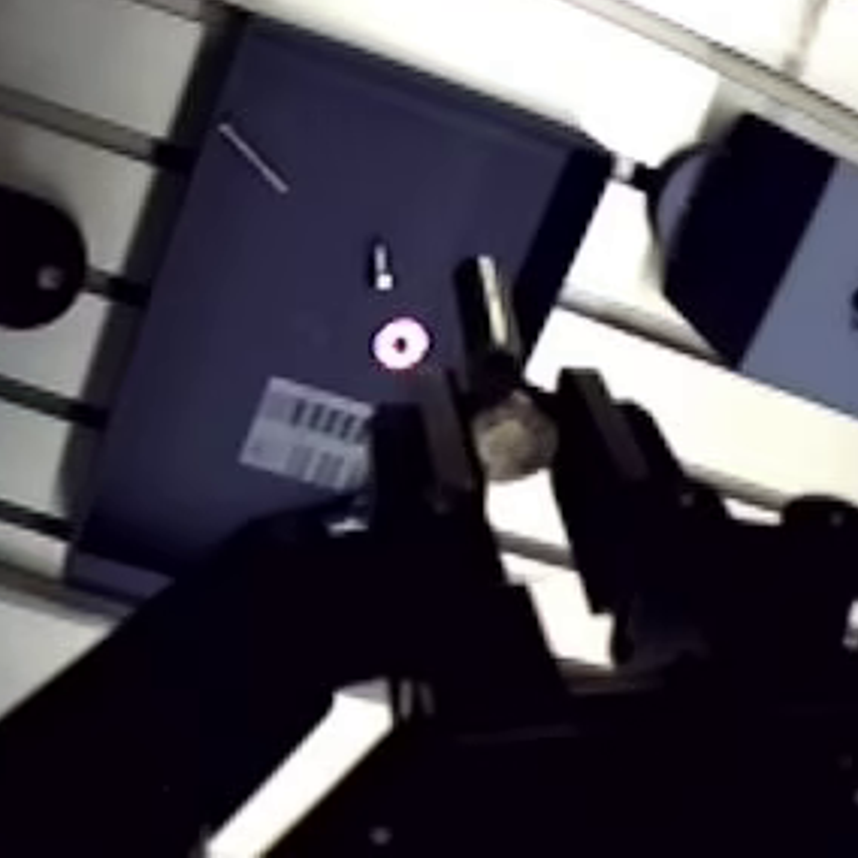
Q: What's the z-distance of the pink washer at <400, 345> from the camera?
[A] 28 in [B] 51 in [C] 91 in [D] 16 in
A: D
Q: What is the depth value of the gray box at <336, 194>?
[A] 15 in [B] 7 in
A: A
